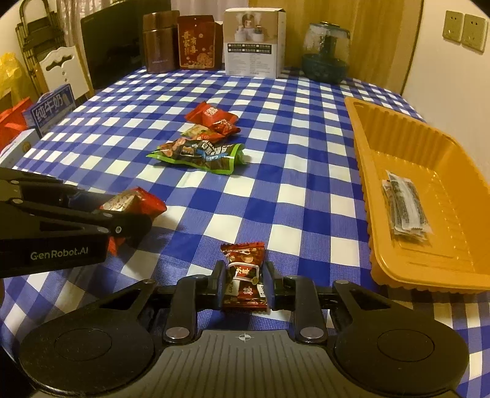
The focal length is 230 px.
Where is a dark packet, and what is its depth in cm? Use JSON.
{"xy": [198, 154], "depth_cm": 24.7}
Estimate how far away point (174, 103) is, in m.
0.39
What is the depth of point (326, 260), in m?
0.18
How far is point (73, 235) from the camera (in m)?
0.09
